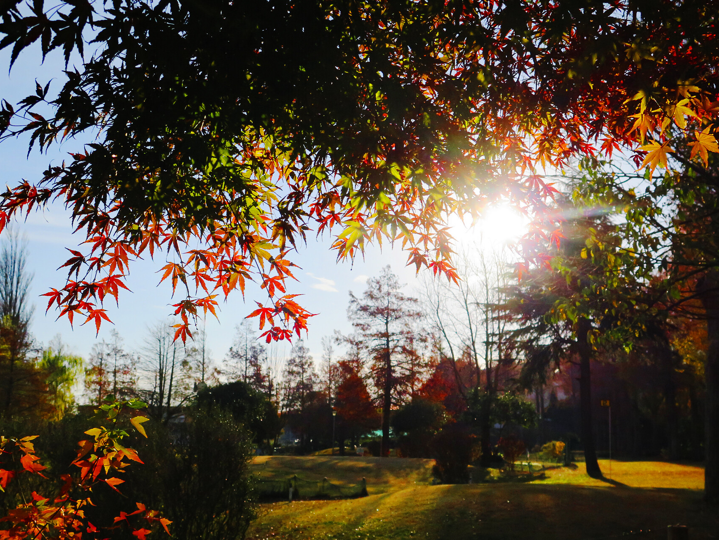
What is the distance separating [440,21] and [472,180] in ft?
3.43

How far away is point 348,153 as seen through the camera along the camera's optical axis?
9.72ft

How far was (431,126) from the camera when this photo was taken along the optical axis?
3188mm

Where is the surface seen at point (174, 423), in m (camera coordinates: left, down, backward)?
(2.93, 2.43, -8.55)

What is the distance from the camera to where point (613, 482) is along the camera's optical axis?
18191mm

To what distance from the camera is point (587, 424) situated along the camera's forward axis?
2092cm

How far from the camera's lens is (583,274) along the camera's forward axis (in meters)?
9.38

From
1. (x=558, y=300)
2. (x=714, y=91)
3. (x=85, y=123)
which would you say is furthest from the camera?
(x=558, y=300)

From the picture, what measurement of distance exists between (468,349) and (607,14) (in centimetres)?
2571

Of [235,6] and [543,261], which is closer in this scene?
[235,6]

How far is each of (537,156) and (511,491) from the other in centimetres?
1001

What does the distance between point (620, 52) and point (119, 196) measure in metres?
2.62

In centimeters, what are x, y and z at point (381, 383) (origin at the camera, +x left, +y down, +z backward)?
(-128, 671, -3169)

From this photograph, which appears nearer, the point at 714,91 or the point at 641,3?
the point at 641,3

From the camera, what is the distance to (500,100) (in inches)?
139

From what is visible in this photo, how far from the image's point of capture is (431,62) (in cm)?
313

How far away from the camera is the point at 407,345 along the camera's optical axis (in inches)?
1240

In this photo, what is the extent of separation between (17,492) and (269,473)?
42.1ft

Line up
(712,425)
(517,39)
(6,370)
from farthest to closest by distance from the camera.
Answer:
(6,370) → (712,425) → (517,39)

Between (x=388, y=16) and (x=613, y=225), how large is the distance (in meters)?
7.45

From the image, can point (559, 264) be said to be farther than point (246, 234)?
Yes

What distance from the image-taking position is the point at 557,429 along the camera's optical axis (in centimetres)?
4508

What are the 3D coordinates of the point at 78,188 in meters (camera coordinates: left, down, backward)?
(1.39, -0.41, -2.68)
